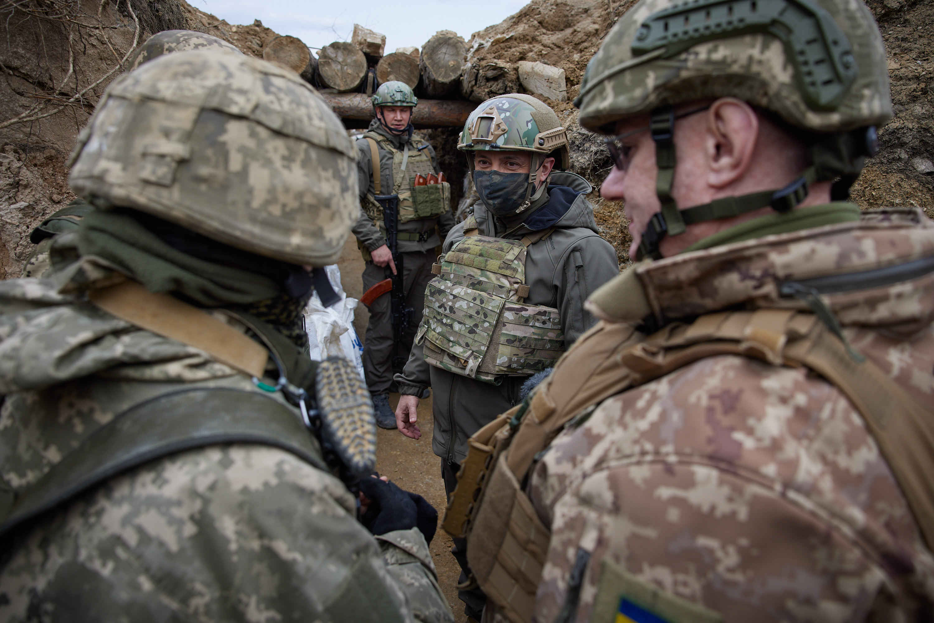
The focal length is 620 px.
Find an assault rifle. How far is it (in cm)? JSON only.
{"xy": [393, 280], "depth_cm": 287.7}
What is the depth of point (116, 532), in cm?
77.4
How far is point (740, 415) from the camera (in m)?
0.765
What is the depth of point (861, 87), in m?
0.849
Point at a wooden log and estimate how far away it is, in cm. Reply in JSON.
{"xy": [420, 118], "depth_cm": 351.3}
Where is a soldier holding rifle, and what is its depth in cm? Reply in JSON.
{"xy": [395, 234], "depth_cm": 288.1}
